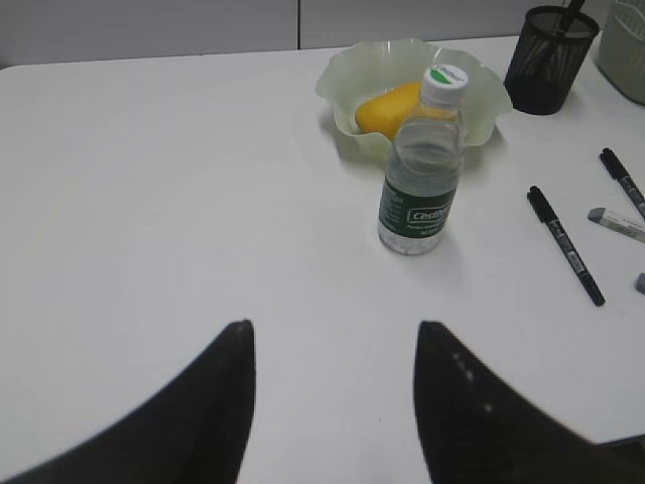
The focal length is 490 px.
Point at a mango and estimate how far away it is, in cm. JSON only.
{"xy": [381, 115], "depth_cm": 53.0}
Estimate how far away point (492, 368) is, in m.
0.382
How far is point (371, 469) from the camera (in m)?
0.328
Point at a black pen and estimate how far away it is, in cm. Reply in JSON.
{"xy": [542, 209], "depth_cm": 49.2}
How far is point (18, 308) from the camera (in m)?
0.400
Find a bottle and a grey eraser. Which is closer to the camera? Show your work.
Bottle: pixel (424, 165), depth ~ 37.8 cm
Grey eraser: pixel (639, 284), depth ~ 43.6 cm
Compare the depths: 37.8 < 43.6
Closer to the camera: bottle
